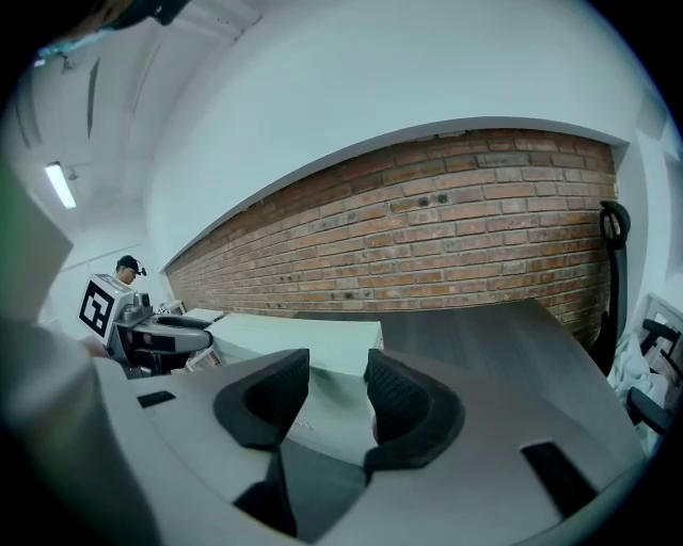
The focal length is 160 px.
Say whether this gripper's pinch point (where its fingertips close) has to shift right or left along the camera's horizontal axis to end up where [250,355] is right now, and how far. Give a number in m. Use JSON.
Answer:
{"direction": "left", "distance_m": 0.074}

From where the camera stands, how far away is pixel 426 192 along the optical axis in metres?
0.518

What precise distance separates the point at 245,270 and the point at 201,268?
863 millimetres

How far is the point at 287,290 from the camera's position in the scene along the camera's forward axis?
3.059 ft

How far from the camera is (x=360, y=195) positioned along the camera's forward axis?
616 millimetres

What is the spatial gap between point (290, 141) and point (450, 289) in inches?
34.10

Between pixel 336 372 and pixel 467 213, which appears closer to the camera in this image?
pixel 336 372

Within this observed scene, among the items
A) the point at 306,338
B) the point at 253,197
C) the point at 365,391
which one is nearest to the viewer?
the point at 365,391

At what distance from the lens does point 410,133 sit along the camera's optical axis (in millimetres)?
400

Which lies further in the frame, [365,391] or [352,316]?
[352,316]

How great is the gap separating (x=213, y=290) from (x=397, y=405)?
1857mm

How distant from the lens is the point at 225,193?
0.727m

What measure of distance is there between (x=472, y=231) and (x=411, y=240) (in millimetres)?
236

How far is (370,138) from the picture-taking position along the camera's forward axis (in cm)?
41.6

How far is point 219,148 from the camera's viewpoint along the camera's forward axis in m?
0.656

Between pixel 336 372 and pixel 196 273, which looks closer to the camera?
pixel 336 372

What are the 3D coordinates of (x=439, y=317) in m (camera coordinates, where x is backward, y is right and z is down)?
(-0.569, 0.395, 0.189)

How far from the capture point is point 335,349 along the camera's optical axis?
0.108 metres

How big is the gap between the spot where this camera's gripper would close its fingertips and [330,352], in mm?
5

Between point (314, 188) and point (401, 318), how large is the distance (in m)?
0.689

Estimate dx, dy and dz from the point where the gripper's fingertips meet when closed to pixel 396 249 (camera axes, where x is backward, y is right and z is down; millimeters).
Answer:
(-519, 235, -137)

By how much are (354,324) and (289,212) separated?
0.772 meters

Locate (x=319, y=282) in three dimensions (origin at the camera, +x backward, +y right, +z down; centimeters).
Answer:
(-82.0, -10.4, 6.3)

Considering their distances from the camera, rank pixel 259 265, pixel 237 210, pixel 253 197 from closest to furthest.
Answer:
pixel 253 197 < pixel 237 210 < pixel 259 265

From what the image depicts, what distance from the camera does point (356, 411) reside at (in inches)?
4.02

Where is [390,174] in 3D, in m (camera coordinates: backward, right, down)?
(-0.547, 0.191, -0.365)

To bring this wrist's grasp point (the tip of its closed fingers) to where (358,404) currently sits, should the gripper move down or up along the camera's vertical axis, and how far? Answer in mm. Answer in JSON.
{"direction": "down", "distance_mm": 48}
